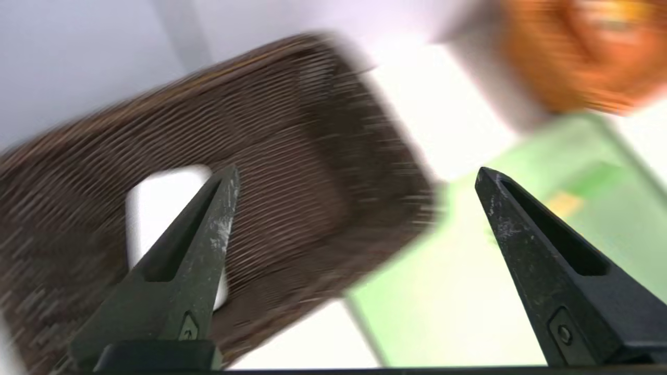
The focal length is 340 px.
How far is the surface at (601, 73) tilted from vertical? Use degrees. About 85 degrees.
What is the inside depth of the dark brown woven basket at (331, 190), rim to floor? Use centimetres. About 9.6 centimeters.
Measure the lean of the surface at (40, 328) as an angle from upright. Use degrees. About 12 degrees.
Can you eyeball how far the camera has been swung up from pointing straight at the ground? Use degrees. About 20 degrees.
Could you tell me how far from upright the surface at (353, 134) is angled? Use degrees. About 15 degrees.
